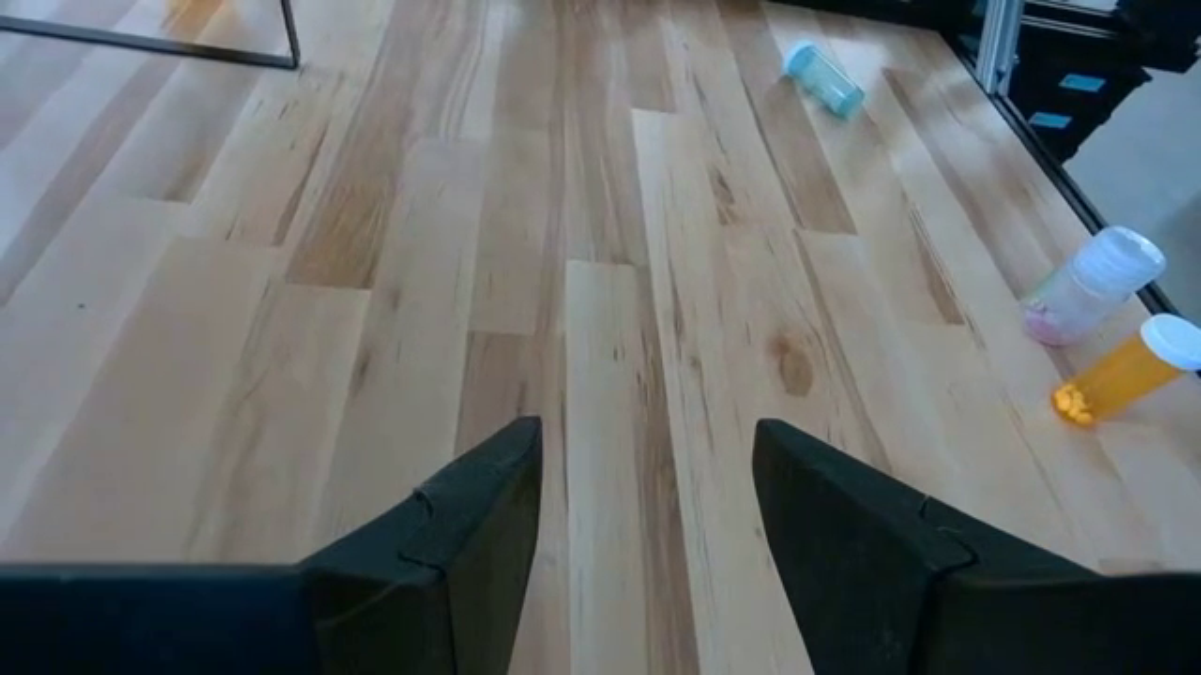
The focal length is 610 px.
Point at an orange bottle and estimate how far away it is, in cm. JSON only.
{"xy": [1156, 355], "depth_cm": 26.1}
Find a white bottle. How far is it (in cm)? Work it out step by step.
Location: (1119, 263)
Endpoints: (1069, 261), (1110, 311)
Span in pixels = sqrt((1110 - 1069)**2 + (311 - 261)**2) = 65 px
True span ~ 3.1 cm
Depth = focal length * true span / span in pixels = 610 * 3.1 / 65 = 29.1 cm
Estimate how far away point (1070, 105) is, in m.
0.629
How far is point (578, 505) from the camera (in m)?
0.235
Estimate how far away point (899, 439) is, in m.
0.281
